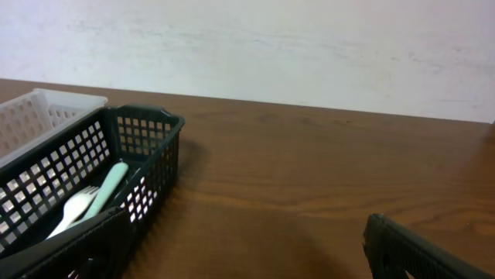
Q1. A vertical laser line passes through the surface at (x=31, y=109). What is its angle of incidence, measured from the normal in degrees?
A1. 82°

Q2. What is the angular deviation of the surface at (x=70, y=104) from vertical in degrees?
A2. 9°

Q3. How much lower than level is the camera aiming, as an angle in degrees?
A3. 32°

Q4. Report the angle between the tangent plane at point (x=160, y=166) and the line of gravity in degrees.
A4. 10°

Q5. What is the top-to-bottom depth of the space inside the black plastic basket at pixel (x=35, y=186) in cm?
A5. 8.3cm

